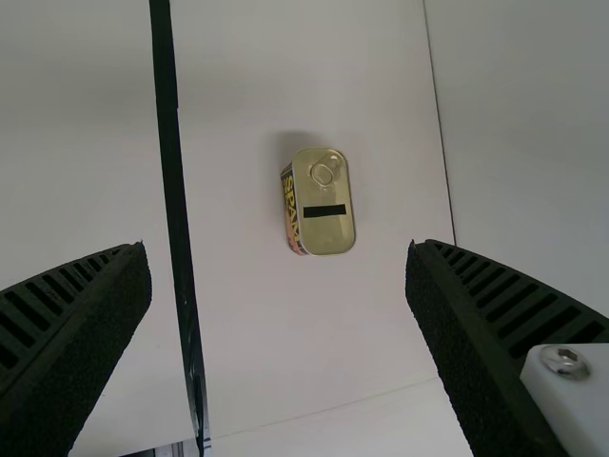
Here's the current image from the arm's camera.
Hey, how wide's the can?
A) 2.6 inches
B) 1.4 inches
-> A)
how long is the can
A) 3.8 inches
B) 7.5 inches
C) 2.0 inches
D) 14.8 inches
-> A)
Please report the distance between the lens and the can.
A) 42.7 inches
B) 13.5 inches
C) 24.0 inches
D) 7.6 inches
-> B)
